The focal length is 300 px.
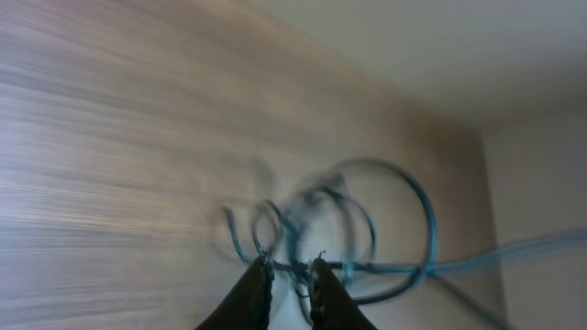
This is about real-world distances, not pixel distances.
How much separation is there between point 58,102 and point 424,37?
22.84 inches

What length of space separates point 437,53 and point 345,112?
0.743ft

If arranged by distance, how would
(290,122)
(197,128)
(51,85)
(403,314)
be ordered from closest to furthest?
1. (51,85)
2. (197,128)
3. (290,122)
4. (403,314)

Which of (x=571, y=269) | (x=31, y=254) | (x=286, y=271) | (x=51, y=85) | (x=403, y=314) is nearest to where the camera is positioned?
(x=31, y=254)

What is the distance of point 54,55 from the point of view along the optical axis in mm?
322

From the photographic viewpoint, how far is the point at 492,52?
23.08 inches

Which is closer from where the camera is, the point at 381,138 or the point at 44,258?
the point at 44,258

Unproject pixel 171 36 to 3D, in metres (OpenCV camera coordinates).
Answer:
(-0.168, -0.179, 0.407)

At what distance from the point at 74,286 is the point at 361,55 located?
595 millimetres

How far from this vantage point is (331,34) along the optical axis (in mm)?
560

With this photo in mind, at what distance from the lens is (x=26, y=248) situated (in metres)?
0.278

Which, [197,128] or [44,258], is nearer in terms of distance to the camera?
[44,258]

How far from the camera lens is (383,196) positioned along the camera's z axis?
0.608m

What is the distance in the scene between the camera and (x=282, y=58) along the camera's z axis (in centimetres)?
51.8

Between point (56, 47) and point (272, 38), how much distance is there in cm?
30.9

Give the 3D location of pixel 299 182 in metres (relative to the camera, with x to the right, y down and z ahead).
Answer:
(0.009, 0.028, 0.487)

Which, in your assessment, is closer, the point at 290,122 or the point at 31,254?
the point at 31,254

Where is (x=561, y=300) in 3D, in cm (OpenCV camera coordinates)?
(67.2, 33.7, 73.9)

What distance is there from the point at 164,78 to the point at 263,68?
164 mm

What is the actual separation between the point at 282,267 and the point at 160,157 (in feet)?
0.749

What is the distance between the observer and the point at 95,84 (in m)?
0.340

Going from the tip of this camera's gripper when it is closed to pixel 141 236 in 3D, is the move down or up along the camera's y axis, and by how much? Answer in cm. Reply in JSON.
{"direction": "down", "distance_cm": 4.6}

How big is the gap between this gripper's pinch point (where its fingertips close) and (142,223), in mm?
301

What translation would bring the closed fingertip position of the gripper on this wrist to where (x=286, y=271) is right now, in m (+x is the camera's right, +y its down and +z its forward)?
(-0.010, 0.123, 0.344)

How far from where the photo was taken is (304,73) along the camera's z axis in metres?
0.544

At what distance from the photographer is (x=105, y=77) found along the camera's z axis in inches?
13.71

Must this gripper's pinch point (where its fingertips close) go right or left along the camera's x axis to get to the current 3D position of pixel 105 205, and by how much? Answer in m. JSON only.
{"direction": "left", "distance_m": 0.205}
